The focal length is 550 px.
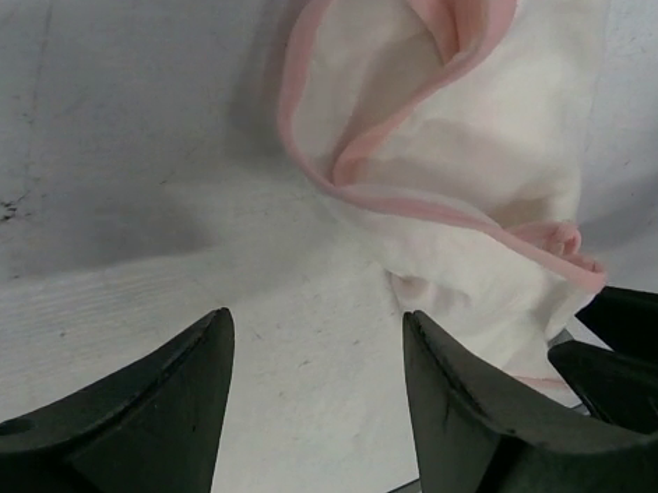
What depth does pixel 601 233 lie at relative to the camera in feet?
0.920

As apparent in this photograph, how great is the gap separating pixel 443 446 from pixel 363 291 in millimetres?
124

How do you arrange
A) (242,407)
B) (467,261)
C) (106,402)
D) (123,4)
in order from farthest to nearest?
(242,407) → (467,261) → (123,4) → (106,402)

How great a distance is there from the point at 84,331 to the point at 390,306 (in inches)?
4.74

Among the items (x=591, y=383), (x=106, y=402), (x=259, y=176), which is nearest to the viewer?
(x=106, y=402)

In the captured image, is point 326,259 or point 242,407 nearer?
point 326,259

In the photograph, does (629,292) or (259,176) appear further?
(629,292)

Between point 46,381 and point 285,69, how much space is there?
12.0cm

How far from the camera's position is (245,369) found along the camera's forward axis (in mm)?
214

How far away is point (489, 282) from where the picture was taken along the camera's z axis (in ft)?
0.629

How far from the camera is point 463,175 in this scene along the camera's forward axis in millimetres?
189

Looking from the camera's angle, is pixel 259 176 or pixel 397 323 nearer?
pixel 259 176

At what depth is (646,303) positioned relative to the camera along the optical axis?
221 millimetres

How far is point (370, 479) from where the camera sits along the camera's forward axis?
14.06 inches

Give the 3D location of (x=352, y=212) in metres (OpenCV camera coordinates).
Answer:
(0.007, -0.010, 0.166)

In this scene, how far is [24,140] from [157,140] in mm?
29

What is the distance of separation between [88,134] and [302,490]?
0.846 ft

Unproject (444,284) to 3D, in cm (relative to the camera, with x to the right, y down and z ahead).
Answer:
(4.0, 1.3, 19.0)

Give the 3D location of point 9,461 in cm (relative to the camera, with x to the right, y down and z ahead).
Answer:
(-2.9, 2.0, 5.0)

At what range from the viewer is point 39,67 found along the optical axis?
114 mm

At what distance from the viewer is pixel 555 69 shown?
176mm

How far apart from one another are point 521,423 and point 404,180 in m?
0.114

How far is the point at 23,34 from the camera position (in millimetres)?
108
